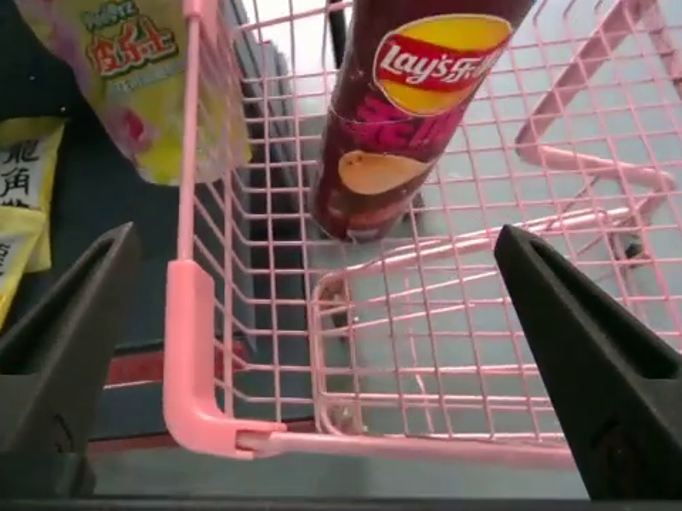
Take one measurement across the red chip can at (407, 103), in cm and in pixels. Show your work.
True size ≈ 5.8 cm
Endpoints: (344, 65), (453, 131)
Apparent size = √((453 − 344)² + (131 − 65)²) = 127 px
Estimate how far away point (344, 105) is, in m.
0.211
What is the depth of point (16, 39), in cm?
44.2
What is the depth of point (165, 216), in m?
0.468
